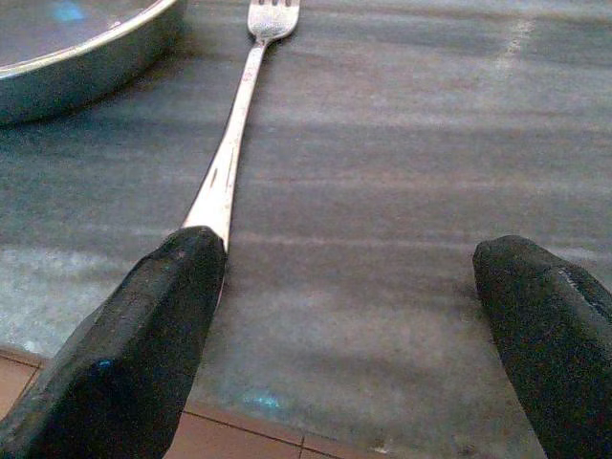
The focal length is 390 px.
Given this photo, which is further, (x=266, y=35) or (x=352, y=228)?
(x=266, y=35)

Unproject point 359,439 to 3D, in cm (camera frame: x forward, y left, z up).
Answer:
(8.4, -1.1, -4.7)

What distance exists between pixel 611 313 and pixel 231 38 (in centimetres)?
16.1

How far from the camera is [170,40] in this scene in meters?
0.16

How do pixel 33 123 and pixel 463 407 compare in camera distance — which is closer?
pixel 463 407

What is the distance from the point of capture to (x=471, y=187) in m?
0.12

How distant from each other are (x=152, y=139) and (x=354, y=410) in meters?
0.11

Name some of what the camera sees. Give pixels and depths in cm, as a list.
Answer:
- fork (233, 142): 12.7 cm

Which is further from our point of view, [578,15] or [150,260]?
[578,15]

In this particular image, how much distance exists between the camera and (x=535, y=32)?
7.02 inches

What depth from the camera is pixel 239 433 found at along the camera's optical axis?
0.09 metres

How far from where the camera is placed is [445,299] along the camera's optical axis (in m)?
0.10

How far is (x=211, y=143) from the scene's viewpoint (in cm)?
13.1

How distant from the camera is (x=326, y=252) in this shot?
10.9 cm

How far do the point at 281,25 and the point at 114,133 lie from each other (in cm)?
8.6

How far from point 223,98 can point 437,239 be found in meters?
0.09

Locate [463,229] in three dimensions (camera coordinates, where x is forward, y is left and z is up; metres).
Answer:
(0.115, -0.047, -0.001)

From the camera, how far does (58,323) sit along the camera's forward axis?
9.6 centimetres
